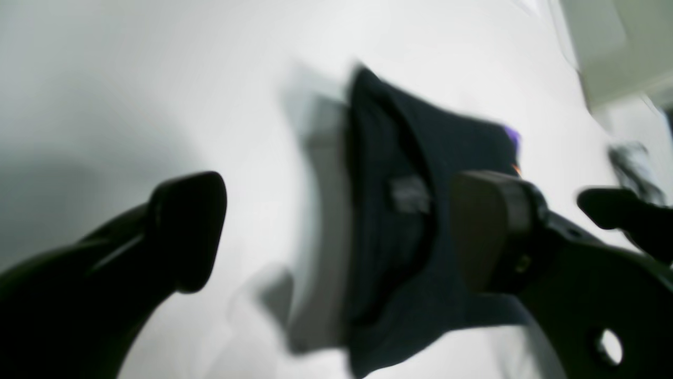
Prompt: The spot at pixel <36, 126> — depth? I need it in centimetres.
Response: approx. 16.0 centimetres

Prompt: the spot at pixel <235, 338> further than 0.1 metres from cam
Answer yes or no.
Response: yes

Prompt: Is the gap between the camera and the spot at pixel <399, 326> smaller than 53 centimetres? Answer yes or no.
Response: yes

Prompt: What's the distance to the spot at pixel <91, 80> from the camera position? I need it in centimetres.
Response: approx. 17.8 centimetres

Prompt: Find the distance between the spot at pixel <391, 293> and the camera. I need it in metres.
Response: approx. 0.215 metres

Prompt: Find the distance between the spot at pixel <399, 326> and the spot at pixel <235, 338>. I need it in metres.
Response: approx. 0.114 metres

